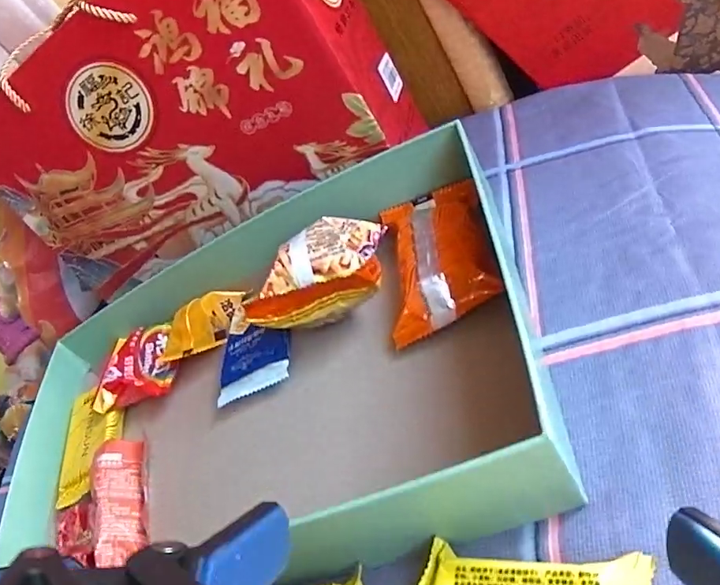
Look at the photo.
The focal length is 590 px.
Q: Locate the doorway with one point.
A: Not found
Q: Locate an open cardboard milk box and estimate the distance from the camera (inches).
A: No open cardboard milk box in view
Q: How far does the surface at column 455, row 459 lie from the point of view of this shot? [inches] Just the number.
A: 10.1
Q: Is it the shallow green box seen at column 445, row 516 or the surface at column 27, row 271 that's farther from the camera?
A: surface at column 27, row 271
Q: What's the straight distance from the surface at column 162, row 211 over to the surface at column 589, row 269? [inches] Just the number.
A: 12.5
